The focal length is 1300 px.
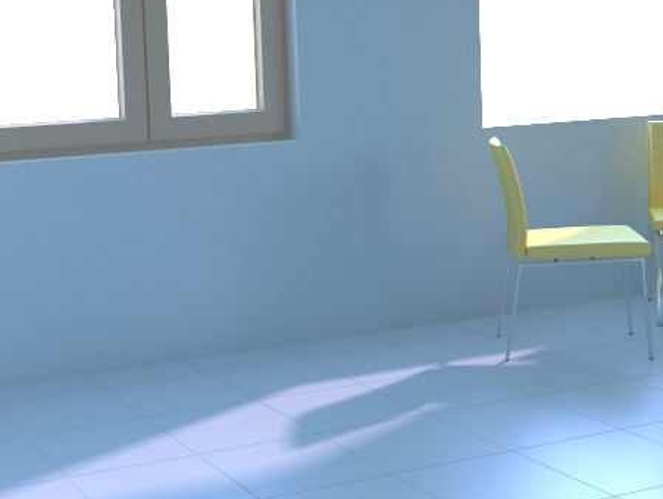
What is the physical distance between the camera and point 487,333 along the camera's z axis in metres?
4.73

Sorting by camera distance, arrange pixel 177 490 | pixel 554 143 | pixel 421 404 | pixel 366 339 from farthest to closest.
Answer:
1. pixel 554 143
2. pixel 366 339
3. pixel 421 404
4. pixel 177 490

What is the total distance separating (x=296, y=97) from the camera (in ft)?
14.8

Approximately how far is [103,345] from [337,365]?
2.52ft

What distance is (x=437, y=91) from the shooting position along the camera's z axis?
4.77 m

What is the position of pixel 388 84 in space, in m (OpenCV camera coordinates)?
(0.20, -0.59, 4.67)

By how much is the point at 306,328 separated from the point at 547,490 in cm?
165

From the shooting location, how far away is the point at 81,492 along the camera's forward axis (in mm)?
3147

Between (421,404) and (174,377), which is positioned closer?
(421,404)

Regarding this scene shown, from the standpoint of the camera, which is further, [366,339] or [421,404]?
[366,339]

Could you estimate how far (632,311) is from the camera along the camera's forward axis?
503cm

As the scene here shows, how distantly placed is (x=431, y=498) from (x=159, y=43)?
1925 mm

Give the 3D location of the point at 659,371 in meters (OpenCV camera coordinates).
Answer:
(1.00, 0.37, 4.15)

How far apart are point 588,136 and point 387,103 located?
91 cm

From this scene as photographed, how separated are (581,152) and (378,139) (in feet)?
2.96

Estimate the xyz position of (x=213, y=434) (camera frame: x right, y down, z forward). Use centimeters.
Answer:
(-32, 50, 359)

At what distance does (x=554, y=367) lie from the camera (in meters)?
4.23

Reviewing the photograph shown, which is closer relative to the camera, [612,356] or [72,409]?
[72,409]

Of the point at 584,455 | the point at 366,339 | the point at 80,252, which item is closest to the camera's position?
the point at 584,455

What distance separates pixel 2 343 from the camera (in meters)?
4.12

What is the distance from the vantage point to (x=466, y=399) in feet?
12.7

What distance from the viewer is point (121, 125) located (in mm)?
4268

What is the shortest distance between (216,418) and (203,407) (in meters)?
0.13
